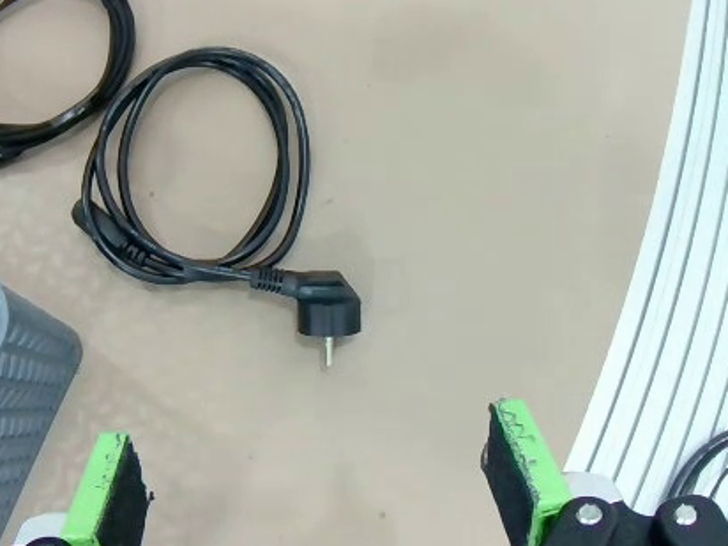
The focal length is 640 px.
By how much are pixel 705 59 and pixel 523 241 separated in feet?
1.349

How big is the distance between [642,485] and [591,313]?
0.239 meters

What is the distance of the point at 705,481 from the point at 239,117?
1.719 feet

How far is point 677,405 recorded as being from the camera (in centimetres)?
55.0

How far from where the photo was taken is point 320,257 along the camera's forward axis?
399 millimetres

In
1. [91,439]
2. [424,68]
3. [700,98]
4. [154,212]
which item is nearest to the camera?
[91,439]

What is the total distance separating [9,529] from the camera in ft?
1.146

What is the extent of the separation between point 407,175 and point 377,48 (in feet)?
0.320

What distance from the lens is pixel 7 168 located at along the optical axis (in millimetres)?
394

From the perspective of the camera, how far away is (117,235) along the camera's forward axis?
0.371m

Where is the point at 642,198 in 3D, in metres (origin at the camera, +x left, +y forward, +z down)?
(-0.199, 0.425, -0.050)

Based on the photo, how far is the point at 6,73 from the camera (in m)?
0.408

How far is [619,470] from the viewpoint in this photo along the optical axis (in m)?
0.534

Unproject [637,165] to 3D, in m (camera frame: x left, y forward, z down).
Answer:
(-0.198, 0.430, -0.075)

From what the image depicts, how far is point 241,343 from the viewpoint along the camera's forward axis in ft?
1.261

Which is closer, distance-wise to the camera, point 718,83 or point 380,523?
point 380,523

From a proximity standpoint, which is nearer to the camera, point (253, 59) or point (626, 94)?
point (253, 59)

